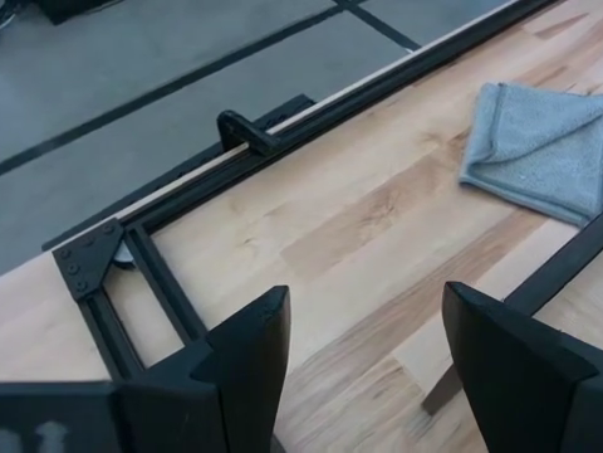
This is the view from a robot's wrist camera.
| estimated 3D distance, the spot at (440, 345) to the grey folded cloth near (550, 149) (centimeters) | 25 |
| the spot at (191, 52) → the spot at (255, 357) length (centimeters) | 217 |
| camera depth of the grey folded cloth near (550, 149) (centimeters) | 41 |
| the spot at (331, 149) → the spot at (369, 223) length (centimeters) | 10 |
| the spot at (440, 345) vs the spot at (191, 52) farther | spot at (191, 52) |
